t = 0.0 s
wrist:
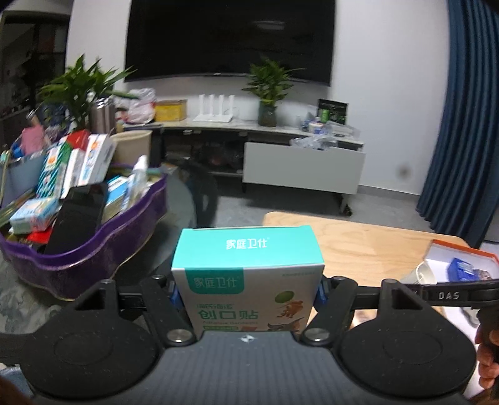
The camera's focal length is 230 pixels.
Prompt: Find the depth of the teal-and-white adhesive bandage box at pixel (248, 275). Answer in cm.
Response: 9.3 cm

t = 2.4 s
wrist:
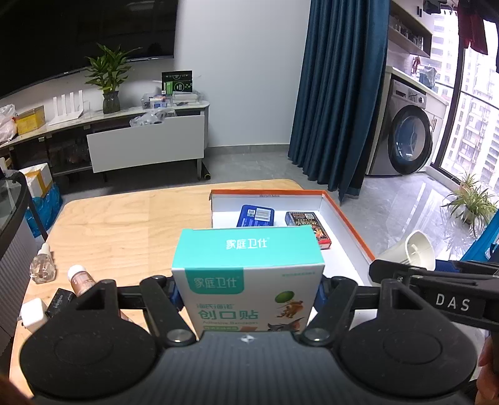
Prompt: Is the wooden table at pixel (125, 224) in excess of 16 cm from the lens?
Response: Yes

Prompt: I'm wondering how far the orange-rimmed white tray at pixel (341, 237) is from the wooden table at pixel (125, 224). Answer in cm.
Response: 39.7 cm

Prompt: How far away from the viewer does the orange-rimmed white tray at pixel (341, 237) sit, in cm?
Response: 39.1 cm

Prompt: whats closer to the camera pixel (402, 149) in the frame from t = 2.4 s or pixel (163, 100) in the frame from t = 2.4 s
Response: Pixel (163, 100) in the frame from t = 2.4 s

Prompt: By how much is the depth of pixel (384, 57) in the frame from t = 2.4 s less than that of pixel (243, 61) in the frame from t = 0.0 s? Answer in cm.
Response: 38.2 cm

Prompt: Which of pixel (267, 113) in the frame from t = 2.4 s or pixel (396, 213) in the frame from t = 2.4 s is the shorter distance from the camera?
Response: Pixel (396, 213) in the frame from t = 2.4 s

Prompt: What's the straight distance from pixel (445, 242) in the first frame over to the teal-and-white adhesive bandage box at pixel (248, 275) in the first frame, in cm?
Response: 48.4 cm

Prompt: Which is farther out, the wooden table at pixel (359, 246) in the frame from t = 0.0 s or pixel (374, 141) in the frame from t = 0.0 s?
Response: Pixel (374, 141) in the frame from t = 0.0 s

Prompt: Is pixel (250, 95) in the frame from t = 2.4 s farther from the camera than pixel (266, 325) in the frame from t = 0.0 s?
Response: Yes

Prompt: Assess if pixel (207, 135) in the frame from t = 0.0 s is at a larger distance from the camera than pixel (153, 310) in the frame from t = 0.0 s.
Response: Yes

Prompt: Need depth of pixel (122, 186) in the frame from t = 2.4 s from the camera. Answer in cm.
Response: 124.5 cm

